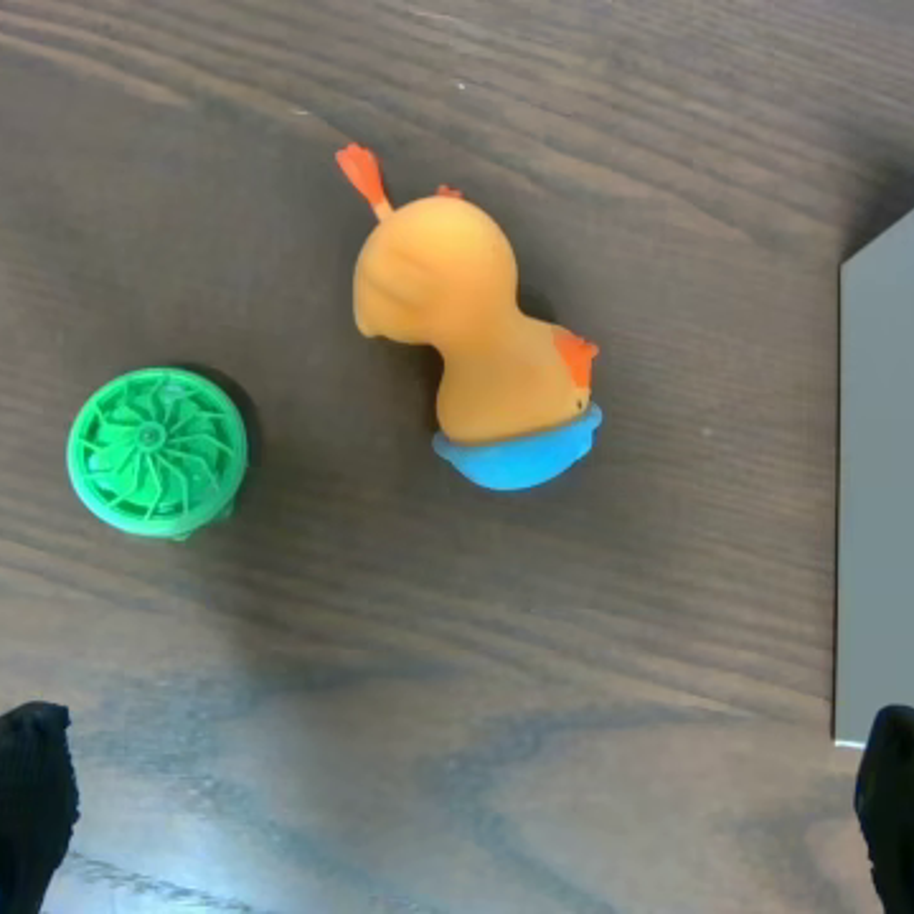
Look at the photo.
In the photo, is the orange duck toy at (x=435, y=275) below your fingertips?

No

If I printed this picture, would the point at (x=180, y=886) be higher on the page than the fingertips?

No

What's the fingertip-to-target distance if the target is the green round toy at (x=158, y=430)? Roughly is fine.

Roughly 0.18m

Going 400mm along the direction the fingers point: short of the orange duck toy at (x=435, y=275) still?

No

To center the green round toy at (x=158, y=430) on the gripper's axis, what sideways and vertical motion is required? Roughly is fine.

Left: 0.09m; down: 0.03m

